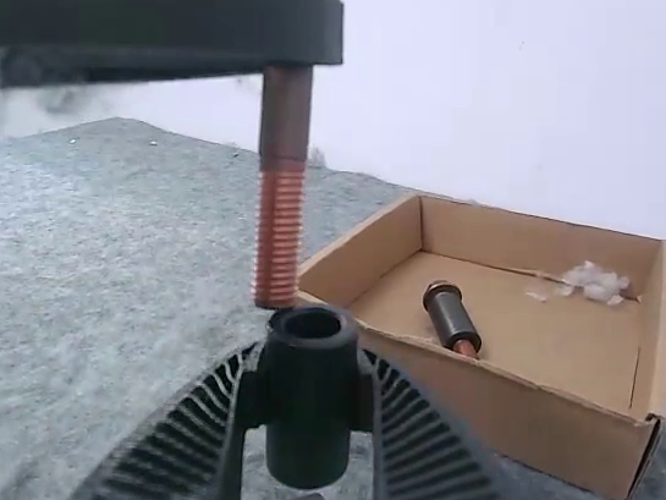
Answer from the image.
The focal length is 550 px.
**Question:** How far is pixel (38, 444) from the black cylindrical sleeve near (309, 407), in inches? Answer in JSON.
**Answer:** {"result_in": 7.2}

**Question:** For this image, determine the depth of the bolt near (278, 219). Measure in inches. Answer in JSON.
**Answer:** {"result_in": 4.5}

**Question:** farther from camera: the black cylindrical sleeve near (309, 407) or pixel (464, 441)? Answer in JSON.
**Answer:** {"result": "black cylindrical sleeve near (309, 407)"}

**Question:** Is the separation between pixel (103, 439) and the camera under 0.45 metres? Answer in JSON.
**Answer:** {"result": true}

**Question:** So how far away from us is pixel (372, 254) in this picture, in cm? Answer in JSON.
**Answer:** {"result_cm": 36.9}

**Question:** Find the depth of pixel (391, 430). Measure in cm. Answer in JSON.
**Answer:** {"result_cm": 9.7}

